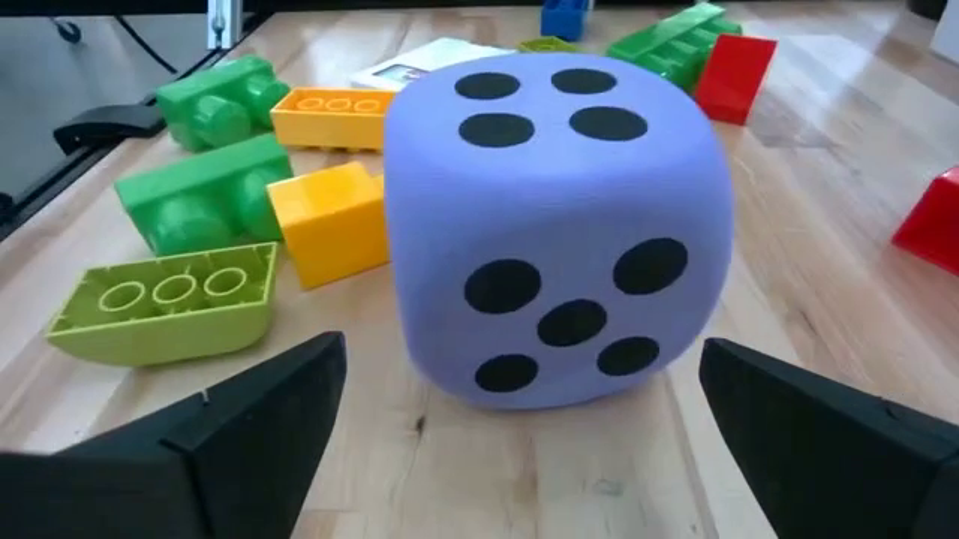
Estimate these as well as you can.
Q1. Suppose the photo is turned upside down. Does the lime brick at pixel (x=165, y=312) end up nearer the bottom than the orange brick at pixel (x=333, y=110)? Format: JSON
A1. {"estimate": "no"}

Q2. To crop the yellow brick at pixel (x=333, y=222) out of the photo while keeping the lime brick at pixel (x=165, y=312), which edge should you trim from: bottom or top? Format: JSON
A2. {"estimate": "top"}

Q3. A vertical partition drawn in the image halfway between the lime brick at pixel (x=165, y=312) and the yellow brick at pixel (x=333, y=222) splits the picture in two. Which part holds the lime brick at pixel (x=165, y=312): right or left? Format: JSON
A3. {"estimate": "left"}

Q4. If the image were rotated by 180 degrees, would the die at pixel (x=558, y=232) lie to the left or right of the yellow brick at pixel (x=333, y=222)? Format: JSON
A4. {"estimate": "left"}

Q5. In a Cartesian frame with y pointing up over the image, would subtracting the y of the die at pixel (x=558, y=232) from the y of the orange brick at pixel (x=333, y=110) give a negative or positive number? Format: JSON
A5. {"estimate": "positive"}

Q6. Which way would a fan aimed from the die at pixel (x=558, y=232) at the lime brick at pixel (x=165, y=312) push the air, left or right as seen by the camera? Format: JSON
A6. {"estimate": "left"}

